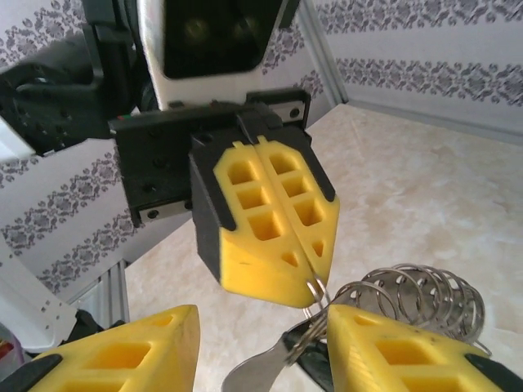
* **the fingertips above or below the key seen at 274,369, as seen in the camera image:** above
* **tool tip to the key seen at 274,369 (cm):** 4.2
